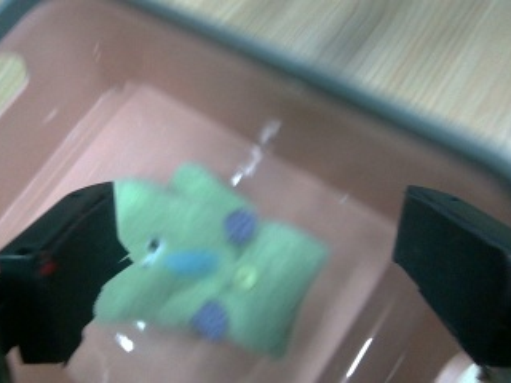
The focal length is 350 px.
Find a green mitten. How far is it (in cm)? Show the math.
Location: (216, 280)
Endpoints: (198, 332), (227, 186)
Size in pixels = √((227 − 198)² + (332 − 186)²) = 149 px
True size ≈ 7.1 cm
Depth = focal length × true size ÷ size in pixels = 350 × 7.1 ÷ 149 = 16.7 cm
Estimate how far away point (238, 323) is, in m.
0.154
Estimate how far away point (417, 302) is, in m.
0.174
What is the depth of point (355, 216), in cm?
19.6
